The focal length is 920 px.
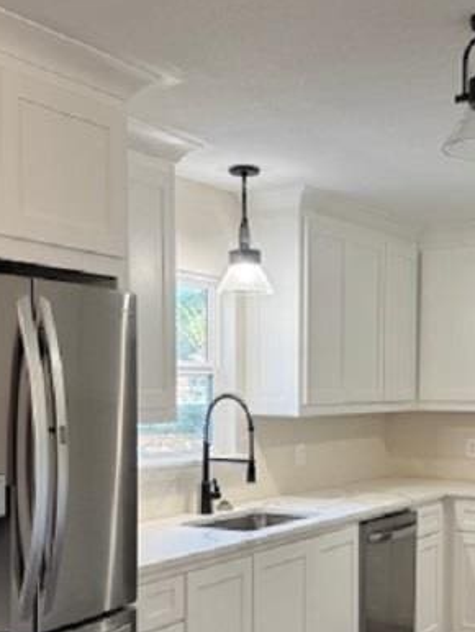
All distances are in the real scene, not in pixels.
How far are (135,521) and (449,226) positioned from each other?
10.5 feet

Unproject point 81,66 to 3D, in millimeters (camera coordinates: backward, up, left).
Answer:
(-2654, 662, 418)

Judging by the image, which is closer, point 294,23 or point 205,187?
point 294,23

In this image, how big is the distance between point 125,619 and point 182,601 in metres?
0.44

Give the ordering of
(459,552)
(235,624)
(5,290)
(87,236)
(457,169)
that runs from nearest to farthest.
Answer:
(5,290) < (87,236) < (235,624) < (457,169) < (459,552)

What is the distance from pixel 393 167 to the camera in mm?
3879

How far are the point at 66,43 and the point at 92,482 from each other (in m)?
1.14

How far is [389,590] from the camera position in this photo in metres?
4.24

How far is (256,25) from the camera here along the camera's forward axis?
8.00 feet

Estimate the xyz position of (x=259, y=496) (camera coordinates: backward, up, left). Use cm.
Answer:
(-449, -90, -11)

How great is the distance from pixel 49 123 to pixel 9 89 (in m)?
0.15

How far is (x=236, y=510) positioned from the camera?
415 cm

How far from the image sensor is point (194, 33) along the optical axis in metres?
2.51

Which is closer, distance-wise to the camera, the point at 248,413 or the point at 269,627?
the point at 269,627

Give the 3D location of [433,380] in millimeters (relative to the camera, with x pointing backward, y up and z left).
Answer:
(-5270, -374, -1131)

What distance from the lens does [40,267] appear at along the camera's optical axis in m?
2.66

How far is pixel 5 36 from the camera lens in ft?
8.01

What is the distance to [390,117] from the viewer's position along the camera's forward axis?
316 centimetres

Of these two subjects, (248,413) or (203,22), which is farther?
(248,413)

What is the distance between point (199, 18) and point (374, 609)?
2789mm

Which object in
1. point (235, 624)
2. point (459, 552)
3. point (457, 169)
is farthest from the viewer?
point (459, 552)

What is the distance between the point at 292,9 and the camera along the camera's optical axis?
2336mm

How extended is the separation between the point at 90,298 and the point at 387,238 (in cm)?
283
